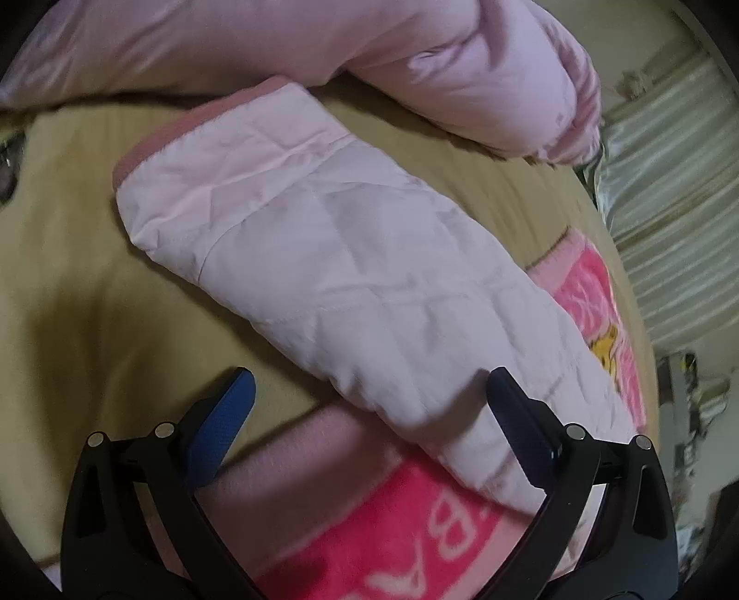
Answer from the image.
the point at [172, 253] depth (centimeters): 9.5
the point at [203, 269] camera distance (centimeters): 9.7
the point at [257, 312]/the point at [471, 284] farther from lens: point at [471, 284]
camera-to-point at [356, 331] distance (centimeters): 10.6
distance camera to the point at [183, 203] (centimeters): 10.3
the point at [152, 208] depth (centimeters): 9.2
